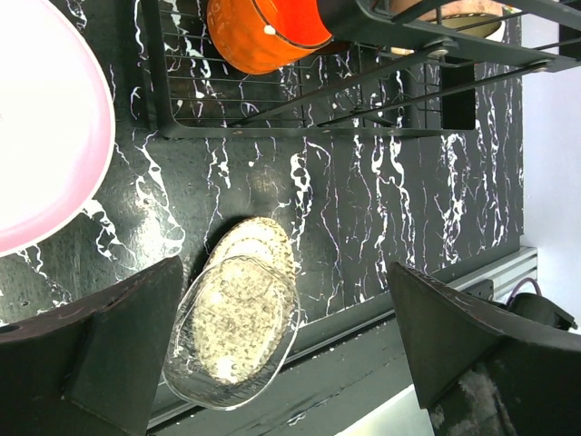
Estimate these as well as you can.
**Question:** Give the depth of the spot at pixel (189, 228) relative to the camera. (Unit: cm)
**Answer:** 33.7 centimeters

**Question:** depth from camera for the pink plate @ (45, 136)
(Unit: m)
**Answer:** 0.263 meters

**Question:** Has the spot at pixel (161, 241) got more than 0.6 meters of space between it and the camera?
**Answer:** no

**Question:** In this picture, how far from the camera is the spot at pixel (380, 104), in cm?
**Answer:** 47.4 centimeters

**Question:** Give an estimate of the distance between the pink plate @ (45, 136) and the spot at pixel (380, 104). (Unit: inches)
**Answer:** 15.0 inches

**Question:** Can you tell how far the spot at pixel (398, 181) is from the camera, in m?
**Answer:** 0.503 meters

